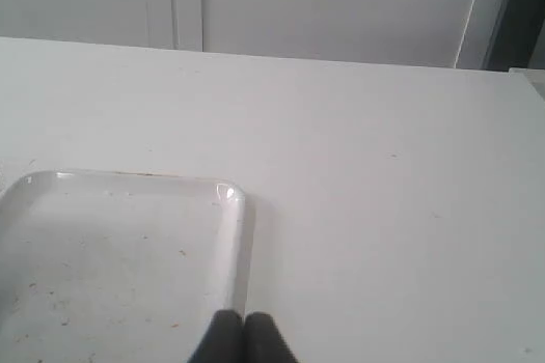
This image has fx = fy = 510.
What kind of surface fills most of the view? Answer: A plain white tabletop
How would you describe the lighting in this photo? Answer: The lighting is soft, even and slightly dim, with no harsh shadows.
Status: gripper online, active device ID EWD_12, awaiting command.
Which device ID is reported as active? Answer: EWD_12
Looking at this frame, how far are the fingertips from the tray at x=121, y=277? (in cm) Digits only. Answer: 26.4
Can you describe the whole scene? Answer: A shallow white tray with rounded corners and a few small brownish specks sits at the lower left on a white tabletop. The rest of the tabletop is mostly bare, with pale grey panels behind it. Dark gripper tips poke into view at the bottom edge.
